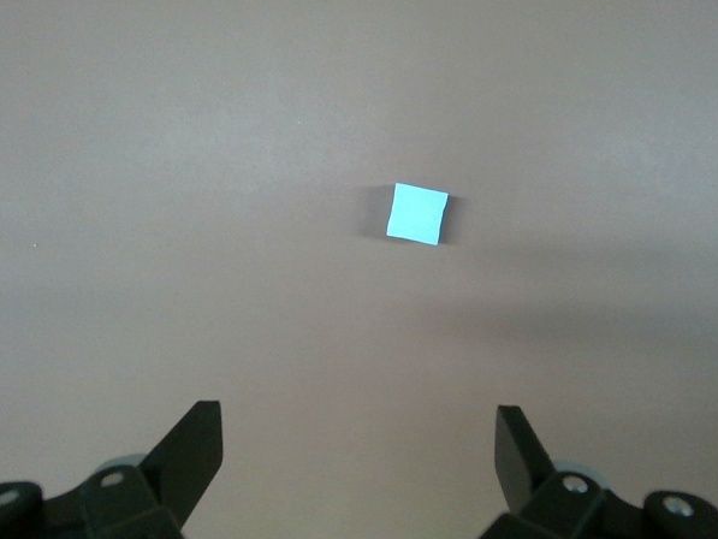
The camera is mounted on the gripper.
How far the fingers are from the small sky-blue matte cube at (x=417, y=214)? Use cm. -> 38.0 cm
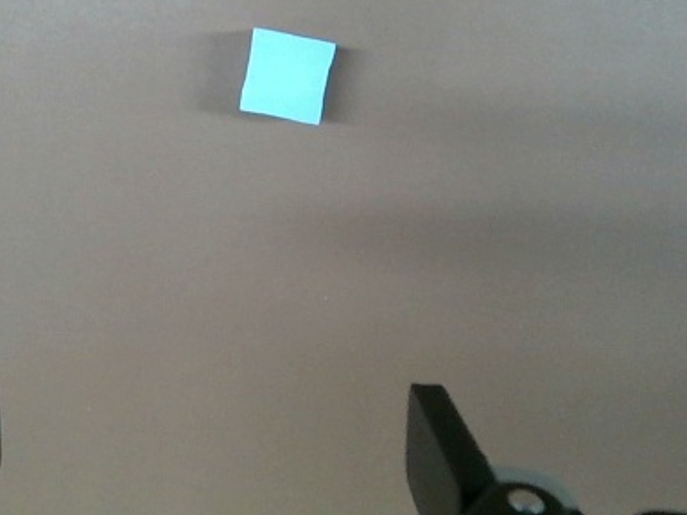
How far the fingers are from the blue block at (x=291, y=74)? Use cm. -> 36.0 cm
